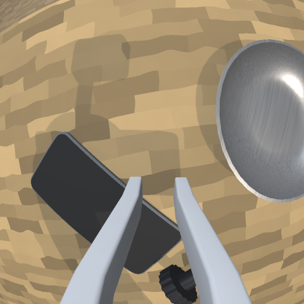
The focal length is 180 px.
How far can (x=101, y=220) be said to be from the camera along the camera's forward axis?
0.162 m

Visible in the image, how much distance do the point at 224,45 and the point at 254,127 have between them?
88 mm

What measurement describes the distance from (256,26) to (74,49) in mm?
202

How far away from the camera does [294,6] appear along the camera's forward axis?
137 millimetres

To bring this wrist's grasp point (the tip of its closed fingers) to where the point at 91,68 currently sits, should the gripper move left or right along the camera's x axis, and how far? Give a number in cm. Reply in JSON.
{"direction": "left", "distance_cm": 6.5}

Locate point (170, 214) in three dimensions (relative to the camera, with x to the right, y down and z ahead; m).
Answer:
(0.018, 0.060, 0.166)

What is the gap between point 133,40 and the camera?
155mm

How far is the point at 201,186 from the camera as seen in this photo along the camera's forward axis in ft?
0.534

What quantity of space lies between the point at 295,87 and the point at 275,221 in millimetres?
150

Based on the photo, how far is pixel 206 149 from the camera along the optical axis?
0.525 ft

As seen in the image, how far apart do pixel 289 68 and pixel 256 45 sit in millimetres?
53

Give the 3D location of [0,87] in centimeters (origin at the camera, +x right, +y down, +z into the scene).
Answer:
(-19.7, -8.3, 16.7)

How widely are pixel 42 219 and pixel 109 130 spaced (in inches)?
5.22

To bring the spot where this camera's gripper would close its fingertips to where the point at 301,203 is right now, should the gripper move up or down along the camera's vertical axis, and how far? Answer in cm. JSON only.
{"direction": "down", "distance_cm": 3.4}

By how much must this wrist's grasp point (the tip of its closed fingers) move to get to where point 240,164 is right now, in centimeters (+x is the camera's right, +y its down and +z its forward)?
(7.1, -1.8, 0.5)

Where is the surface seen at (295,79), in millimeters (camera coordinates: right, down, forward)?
(152, -77, 139)

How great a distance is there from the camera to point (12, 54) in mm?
163

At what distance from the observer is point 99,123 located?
163 mm

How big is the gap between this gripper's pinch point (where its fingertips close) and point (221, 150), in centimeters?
7.0

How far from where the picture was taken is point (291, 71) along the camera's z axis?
136 mm

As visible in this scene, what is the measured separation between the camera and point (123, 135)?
6.42 inches

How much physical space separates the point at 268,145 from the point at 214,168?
6.0 centimetres
